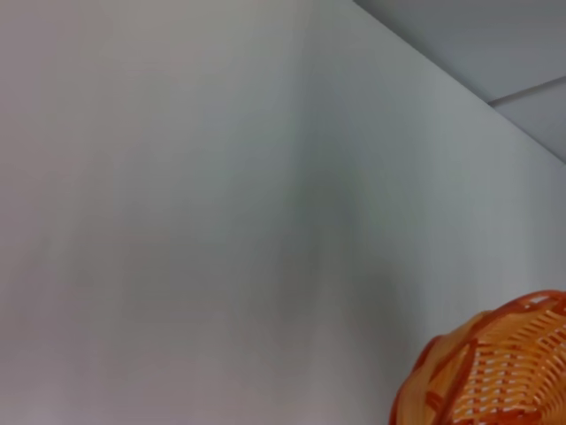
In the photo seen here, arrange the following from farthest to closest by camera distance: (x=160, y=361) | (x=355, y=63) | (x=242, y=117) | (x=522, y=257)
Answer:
(x=522, y=257)
(x=355, y=63)
(x=242, y=117)
(x=160, y=361)

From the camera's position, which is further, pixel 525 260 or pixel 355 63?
pixel 525 260

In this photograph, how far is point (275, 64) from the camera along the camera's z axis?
13.65 inches

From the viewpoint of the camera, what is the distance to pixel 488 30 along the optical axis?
429 millimetres

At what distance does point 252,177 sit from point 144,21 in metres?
0.103

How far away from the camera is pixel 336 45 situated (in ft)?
1.258

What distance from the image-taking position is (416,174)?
1.381ft

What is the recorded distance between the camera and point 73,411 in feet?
0.798

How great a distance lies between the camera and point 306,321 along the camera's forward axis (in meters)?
0.336

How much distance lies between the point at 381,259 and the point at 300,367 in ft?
0.338

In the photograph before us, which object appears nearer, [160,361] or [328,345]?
[160,361]

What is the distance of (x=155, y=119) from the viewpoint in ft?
0.946

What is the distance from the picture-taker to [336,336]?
0.350 m

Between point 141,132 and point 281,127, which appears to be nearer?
point 141,132

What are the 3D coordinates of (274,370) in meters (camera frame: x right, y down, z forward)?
(-0.004, 0.088, 0.315)

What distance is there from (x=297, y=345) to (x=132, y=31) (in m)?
0.201

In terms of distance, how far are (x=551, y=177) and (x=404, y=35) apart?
252 mm

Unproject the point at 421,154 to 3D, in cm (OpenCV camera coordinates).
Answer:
(10.9, -5.1, 42.7)

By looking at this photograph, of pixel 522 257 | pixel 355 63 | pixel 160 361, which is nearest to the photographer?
pixel 160 361

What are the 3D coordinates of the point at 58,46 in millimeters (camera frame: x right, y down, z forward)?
(-106, -82, 260)

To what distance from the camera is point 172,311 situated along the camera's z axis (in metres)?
0.279

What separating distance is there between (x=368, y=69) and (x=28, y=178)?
0.836ft

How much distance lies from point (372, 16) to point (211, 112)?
17.8cm
